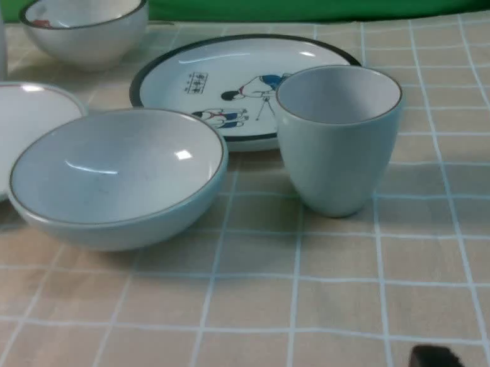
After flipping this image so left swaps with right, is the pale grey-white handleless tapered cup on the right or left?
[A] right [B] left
B
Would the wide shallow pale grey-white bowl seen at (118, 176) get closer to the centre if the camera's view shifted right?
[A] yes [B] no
B
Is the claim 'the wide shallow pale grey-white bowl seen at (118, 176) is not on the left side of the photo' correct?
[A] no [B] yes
A
